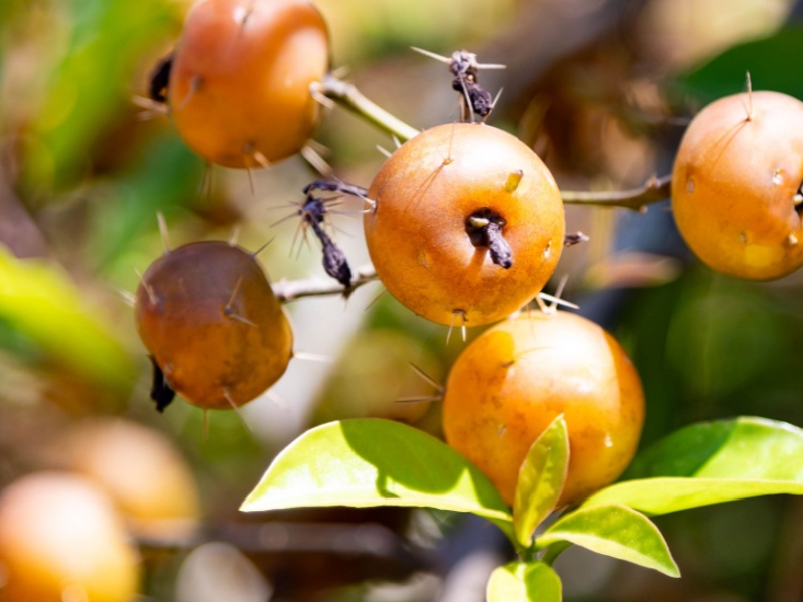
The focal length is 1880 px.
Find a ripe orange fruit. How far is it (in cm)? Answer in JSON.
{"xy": [538, 395], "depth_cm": 22.8}
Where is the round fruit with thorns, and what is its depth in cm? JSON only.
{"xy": [465, 223], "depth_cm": 21.6}
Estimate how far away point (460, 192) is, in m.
0.216
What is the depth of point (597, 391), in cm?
23.0
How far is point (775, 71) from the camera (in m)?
0.309
